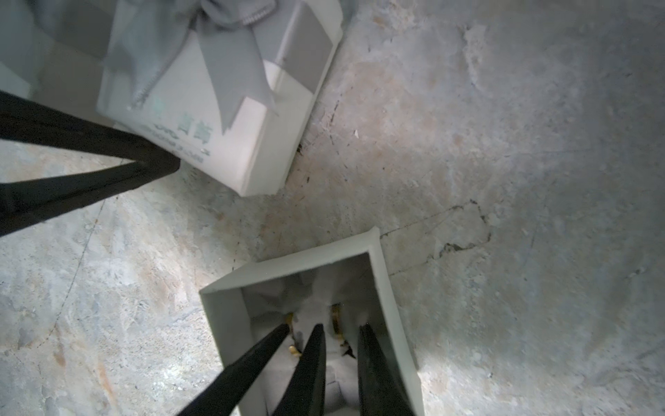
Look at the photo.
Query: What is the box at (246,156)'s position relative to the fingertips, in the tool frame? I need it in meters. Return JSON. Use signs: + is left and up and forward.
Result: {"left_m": 0.034, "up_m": 0.065, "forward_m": 0.019}
